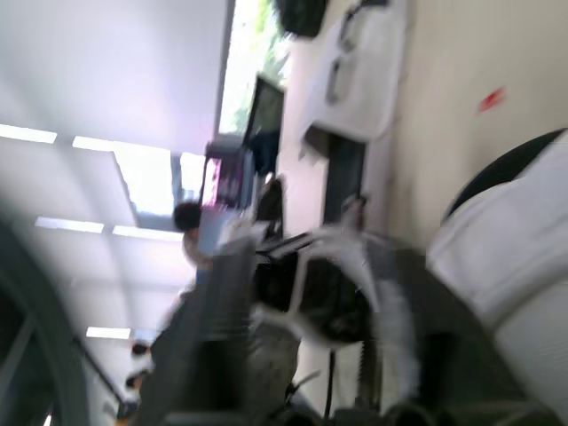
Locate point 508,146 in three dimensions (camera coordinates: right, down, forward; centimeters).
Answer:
(9.8, -3.0, 15.1)

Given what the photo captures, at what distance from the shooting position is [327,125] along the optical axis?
0.835 feet

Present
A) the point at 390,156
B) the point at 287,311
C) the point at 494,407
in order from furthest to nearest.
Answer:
the point at 390,156 > the point at 287,311 > the point at 494,407

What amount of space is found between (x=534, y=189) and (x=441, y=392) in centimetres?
6.3

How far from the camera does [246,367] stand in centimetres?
6.9

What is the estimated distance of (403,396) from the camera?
2.64 inches

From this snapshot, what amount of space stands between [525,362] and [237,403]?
7.3 centimetres

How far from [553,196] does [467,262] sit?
2.8cm

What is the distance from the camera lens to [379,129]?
0.816ft

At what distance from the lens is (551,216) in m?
0.088

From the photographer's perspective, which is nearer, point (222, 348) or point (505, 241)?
point (222, 348)

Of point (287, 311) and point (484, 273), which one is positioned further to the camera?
point (287, 311)

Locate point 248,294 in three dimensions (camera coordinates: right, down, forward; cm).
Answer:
(-0.8, 1.8, 7.9)

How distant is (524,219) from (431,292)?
4.0cm

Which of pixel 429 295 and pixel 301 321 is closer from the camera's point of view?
pixel 429 295

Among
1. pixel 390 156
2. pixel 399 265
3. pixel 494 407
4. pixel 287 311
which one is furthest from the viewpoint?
pixel 390 156

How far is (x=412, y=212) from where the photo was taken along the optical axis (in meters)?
0.219

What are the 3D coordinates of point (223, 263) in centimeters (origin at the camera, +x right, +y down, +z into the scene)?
(-1.5, 1.2, 8.5)

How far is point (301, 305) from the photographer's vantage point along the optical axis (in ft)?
0.576

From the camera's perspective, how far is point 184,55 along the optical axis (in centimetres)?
147.8

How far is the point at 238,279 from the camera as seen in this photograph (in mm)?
80

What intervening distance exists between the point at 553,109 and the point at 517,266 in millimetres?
83
